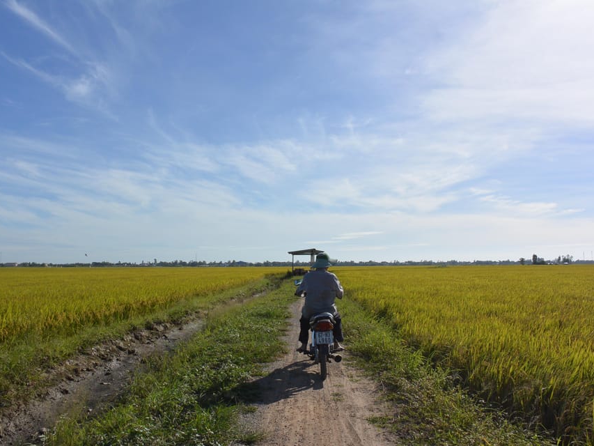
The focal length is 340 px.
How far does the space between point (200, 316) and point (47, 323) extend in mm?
5552

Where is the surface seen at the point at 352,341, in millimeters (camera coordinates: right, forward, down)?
(1223, 7596, 2640)

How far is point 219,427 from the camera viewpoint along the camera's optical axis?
3.69 metres

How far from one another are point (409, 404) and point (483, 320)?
4.75 metres

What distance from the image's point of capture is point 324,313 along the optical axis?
551cm

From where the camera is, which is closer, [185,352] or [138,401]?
[138,401]

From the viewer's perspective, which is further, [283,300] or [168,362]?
[283,300]

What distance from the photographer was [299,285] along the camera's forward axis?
20.1 feet

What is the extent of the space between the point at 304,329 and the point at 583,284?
839 inches

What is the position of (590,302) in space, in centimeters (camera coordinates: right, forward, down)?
(1015, 1185, 277)

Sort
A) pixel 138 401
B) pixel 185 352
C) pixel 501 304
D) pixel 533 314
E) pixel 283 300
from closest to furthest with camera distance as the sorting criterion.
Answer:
pixel 138 401
pixel 185 352
pixel 533 314
pixel 501 304
pixel 283 300

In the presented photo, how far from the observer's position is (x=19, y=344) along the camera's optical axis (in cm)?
662

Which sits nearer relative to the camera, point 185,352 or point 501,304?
point 185,352

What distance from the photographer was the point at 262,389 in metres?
4.91

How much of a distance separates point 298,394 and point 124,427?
212 cm

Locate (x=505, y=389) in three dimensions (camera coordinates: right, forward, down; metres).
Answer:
(2.64, 4.33, 2.11)

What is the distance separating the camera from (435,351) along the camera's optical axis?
5.94 metres

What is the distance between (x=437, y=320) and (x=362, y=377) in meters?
3.58

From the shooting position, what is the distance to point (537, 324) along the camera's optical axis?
7.62 m

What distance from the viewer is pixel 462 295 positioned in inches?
526

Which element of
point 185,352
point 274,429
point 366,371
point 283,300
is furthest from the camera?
point 283,300

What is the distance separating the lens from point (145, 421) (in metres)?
3.87

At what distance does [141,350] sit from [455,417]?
25.2 feet
